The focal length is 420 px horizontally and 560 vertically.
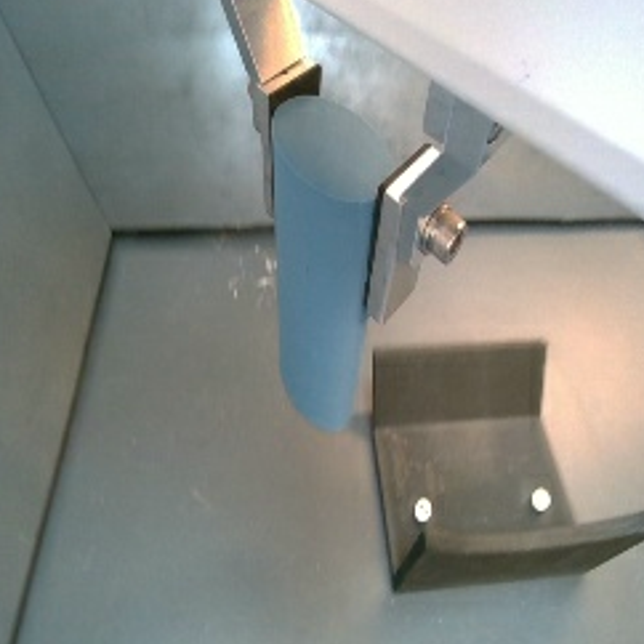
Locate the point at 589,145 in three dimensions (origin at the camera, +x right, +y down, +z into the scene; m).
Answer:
(0.040, -0.020, 0.063)

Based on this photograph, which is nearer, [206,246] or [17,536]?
[17,536]

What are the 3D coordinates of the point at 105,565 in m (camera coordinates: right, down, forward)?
(-0.128, 0.108, 0.238)

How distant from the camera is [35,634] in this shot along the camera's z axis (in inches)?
8.66

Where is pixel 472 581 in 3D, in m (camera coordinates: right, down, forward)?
(0.086, 0.112, 0.239)

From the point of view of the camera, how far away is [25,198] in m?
0.289

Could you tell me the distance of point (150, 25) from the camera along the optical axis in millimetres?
328

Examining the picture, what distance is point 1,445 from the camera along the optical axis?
234 millimetres

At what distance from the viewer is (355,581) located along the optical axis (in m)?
0.244

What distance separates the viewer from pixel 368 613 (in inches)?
9.31

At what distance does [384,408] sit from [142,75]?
27.6cm

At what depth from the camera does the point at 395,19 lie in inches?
3.09

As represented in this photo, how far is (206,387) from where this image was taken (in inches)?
11.68

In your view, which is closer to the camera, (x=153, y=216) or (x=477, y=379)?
(x=477, y=379)

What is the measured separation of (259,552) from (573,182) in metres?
0.360

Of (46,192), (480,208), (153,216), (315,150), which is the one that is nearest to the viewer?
(315,150)

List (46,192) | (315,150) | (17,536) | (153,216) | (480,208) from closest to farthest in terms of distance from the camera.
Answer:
(315,150) → (17,536) → (46,192) → (153,216) → (480,208)

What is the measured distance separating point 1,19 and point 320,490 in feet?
1.181

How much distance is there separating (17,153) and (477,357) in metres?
0.343

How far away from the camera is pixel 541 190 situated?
385 millimetres

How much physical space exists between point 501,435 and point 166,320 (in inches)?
9.97

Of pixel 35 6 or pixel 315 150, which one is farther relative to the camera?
pixel 35 6

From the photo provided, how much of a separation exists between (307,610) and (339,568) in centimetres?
2.6
